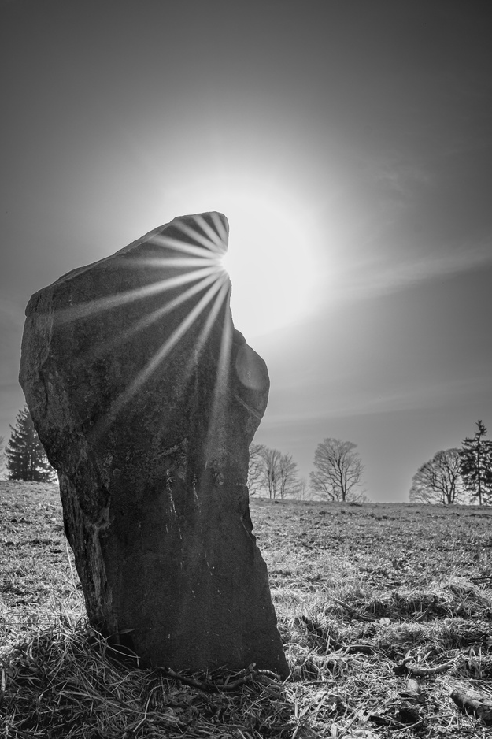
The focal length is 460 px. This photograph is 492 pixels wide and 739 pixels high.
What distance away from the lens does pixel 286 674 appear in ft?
12.5

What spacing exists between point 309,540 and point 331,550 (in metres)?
1.80

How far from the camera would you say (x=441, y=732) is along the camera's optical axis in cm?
297

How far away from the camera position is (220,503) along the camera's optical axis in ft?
12.9

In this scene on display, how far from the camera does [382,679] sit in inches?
146

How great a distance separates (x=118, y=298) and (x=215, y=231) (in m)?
1.35

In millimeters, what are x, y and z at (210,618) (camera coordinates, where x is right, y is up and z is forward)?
(-291, -2038, 3685)

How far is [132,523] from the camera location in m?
3.67

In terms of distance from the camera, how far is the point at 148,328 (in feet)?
13.2

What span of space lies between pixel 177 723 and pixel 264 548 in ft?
27.8

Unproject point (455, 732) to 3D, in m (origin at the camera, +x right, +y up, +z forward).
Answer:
(1.42, -2.46, 2.97)

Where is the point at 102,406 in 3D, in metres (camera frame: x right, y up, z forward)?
(-1.16, -0.31, 3.75)

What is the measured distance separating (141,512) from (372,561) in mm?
7378

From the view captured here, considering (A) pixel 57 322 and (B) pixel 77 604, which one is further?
(B) pixel 77 604

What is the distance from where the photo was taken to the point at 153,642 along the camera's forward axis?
353 centimetres

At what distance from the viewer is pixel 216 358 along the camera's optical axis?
4.27 meters

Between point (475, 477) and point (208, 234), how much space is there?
219ft

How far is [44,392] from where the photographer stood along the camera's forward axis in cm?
386

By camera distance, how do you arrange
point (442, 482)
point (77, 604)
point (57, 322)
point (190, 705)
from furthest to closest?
point (442, 482), point (77, 604), point (57, 322), point (190, 705)

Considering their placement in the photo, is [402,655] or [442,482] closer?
[402,655]

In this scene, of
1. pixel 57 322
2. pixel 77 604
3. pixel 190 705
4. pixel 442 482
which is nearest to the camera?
pixel 190 705

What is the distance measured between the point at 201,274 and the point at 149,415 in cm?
151

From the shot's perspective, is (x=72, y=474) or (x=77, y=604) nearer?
(x=72, y=474)
